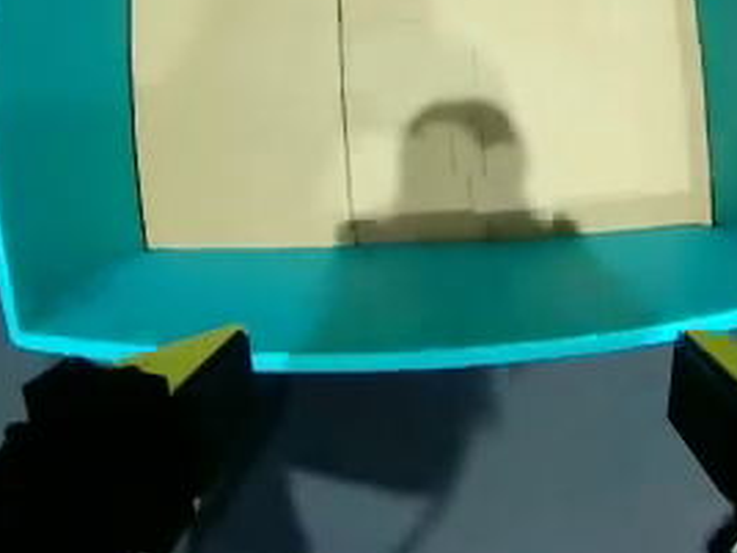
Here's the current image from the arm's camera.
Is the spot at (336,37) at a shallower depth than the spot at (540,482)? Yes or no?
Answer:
Yes
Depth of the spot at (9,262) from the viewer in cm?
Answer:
24.0
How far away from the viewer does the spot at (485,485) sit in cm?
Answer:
37.9
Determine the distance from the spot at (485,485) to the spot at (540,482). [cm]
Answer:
3.7
